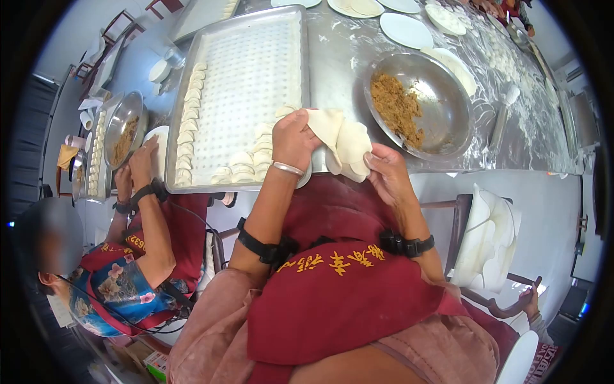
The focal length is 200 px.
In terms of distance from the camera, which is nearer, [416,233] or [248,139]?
[416,233]

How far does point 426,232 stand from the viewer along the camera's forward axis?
0.31 meters

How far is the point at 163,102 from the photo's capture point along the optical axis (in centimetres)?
48.4

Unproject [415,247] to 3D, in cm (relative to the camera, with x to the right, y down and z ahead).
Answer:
(19.2, 10.3, 30.8)

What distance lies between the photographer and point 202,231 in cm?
58.0

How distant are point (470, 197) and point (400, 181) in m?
0.49

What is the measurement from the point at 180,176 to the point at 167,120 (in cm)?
22.1

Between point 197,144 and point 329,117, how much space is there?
35.9 centimetres

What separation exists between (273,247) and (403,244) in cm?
23.9

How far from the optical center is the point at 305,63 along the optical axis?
1.316ft

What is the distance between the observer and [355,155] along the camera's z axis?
33.3cm

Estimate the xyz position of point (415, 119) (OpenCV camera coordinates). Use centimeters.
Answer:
(27.1, -17.9, 42.3)

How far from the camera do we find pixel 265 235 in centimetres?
30.3

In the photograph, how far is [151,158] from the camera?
408mm

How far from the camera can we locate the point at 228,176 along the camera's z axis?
1.394 feet

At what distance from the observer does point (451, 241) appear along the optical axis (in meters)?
0.60

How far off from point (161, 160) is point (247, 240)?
1.340 ft

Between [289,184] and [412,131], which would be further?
[412,131]

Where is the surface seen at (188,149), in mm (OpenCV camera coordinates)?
(-313, -108, 437)

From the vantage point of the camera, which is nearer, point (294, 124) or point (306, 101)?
point (294, 124)

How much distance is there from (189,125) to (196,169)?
0.12 meters
